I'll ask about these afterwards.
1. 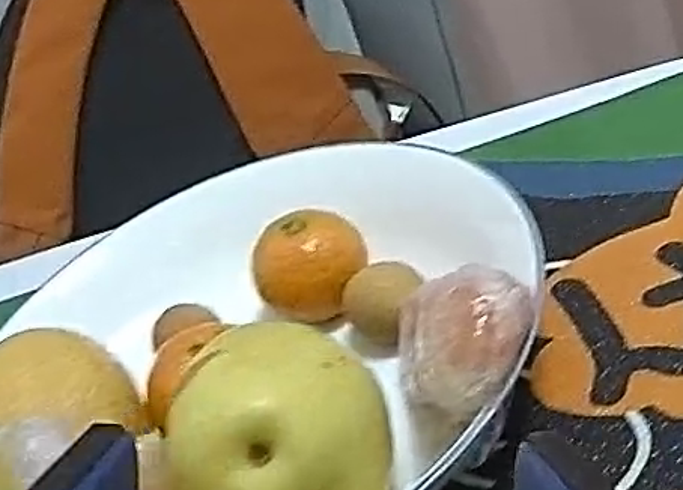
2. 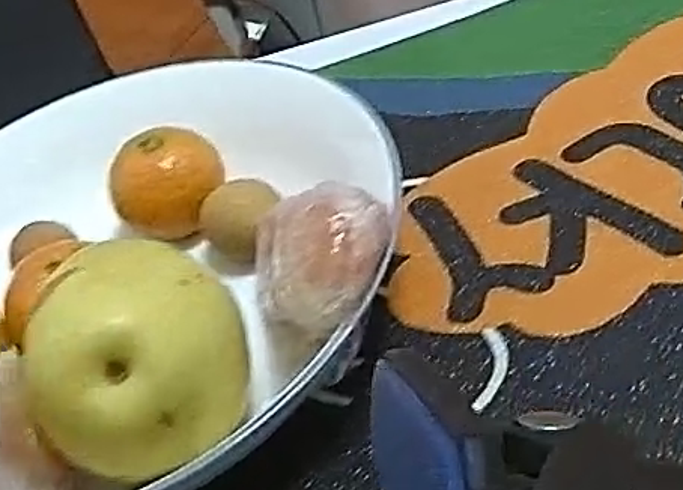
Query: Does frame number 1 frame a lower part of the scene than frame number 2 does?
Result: no
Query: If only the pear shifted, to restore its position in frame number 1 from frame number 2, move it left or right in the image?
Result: right
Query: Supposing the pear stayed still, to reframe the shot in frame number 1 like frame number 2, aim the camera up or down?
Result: down
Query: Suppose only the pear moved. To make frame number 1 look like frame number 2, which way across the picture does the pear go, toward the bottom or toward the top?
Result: toward the top
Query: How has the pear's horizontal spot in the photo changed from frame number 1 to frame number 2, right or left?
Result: left
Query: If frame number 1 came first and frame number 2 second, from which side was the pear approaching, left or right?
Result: right
